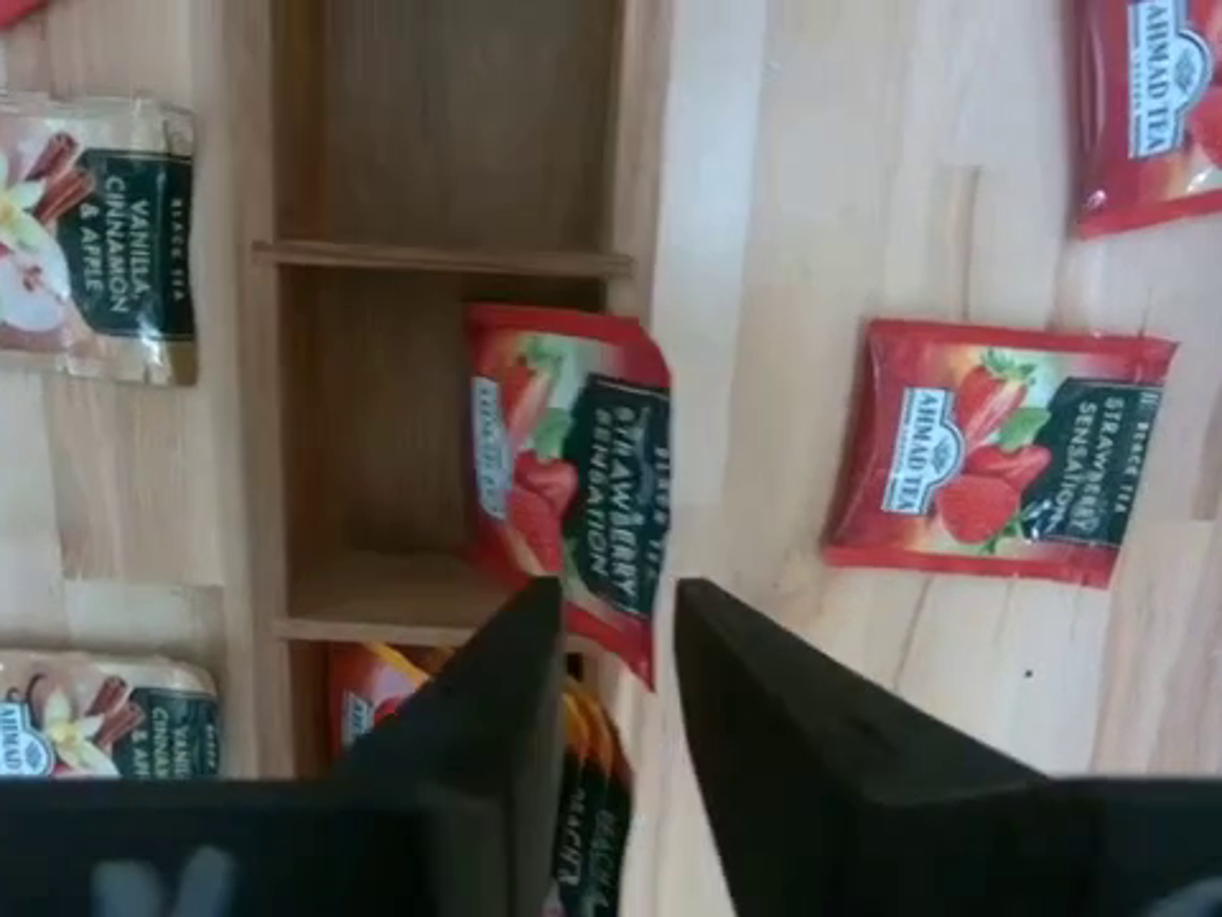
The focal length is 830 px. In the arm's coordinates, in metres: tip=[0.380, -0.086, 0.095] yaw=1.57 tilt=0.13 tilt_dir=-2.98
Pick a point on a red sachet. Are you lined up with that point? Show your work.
Red sachet: pixel (571, 477)
Spot straight below the gripper: (603, 512)
Gap right in the image ≈ -0.006 m
Gap up in the image ≈ 0.003 m
Image right, in the arm's axes = (cos(yaw), sin(yaw)) = (cos(1.57), sin(1.57)) = (0.001, 1.000)
Image up, in the arm's axes = (-sin(yaw), cos(yaw)) = (-1.000, 0.001)
Move = gap right · image right + gap up · image up = -0.006 · (0.001, 1.000) + 0.003 · (-1.000, 0.001) = (-0.003, -0.006) m
Target = tip + move = (0.380, -0.086) + (-0.003, -0.006) = (0.377, -0.092) m
Length of the move = √((-0.003)² + (-0.006)²) = 0.007 m
Lined up (within 0.02 m)? 0.007 < 0.02, so yes
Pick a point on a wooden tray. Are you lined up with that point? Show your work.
Wooden tray: pixel (255, 436)
Spot straight below the gripper: (603, 512)
Gap right in the image ≈ -0.068 m
Gap up in the image ≈ 0.011 m
Image right, in the arm's axes = (cos(yaw), sin(yaw)) = (cos(1.57), sin(1.57)) = (0.001, 1.000)
Image up, in the arm's axes = (-sin(yaw), cos(yaw)) = (-1.000, 0.001)
Move = gap right · image right + gap up · image up = -0.068 · (0.001, 1.000) + 0.011 · (-1.000, 0.001) = (-0.011, -0.068) m
Target = tip + move = (0.380, -0.086) + (-0.011, -0.068) = (0.369, -0.154) m
Length of the move = √((-0.011)² + (-0.068)²) = 0.069 m
Lined up (within 0.02 m)? 0.069 ≥ 0.02, so no
